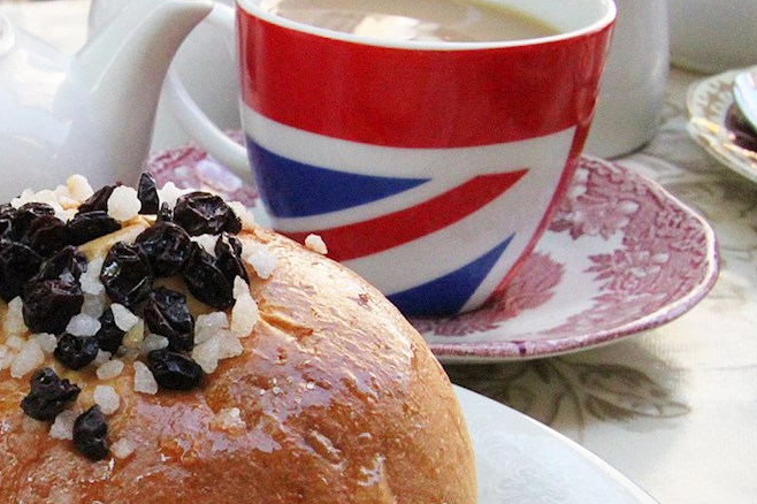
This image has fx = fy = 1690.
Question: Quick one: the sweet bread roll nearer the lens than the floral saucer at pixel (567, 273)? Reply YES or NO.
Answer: YES.

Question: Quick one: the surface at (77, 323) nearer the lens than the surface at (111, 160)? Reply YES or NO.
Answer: YES.

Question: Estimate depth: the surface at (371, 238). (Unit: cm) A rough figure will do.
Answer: Around 36 cm.

